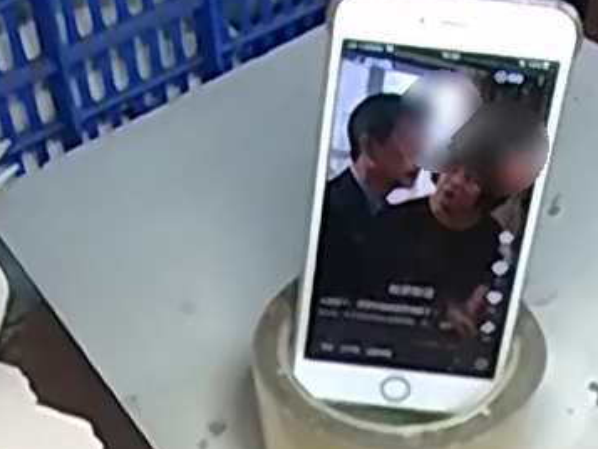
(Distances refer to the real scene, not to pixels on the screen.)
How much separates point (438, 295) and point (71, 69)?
284 mm

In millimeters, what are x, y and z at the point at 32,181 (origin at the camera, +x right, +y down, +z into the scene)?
(-137, -22, 591)

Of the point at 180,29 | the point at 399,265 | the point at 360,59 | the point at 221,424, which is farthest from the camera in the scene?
the point at 180,29

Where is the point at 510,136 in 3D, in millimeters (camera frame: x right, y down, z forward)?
(69, -29, 378)

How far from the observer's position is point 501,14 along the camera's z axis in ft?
1.19

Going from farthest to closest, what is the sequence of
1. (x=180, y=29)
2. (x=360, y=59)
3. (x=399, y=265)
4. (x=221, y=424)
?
(x=180, y=29), (x=221, y=424), (x=399, y=265), (x=360, y=59)

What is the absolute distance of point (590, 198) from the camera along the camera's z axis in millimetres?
556

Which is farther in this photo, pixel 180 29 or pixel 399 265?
pixel 180 29

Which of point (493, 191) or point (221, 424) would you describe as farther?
point (221, 424)

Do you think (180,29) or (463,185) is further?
(180,29)

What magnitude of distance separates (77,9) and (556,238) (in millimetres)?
274

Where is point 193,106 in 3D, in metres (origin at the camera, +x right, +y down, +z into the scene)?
(-0.059, -0.066, 0.635)

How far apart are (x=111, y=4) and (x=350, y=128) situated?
10.95 inches

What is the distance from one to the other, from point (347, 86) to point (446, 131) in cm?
3.7

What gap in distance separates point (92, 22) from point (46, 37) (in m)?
0.03

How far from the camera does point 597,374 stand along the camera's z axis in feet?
1.57

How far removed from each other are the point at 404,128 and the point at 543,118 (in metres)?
0.04

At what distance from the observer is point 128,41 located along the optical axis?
2.086ft

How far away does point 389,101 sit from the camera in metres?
0.37

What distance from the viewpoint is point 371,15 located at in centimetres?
35.9

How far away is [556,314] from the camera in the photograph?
50.3 centimetres

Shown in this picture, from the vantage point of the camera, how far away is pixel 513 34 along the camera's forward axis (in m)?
0.36

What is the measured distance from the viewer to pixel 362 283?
404mm
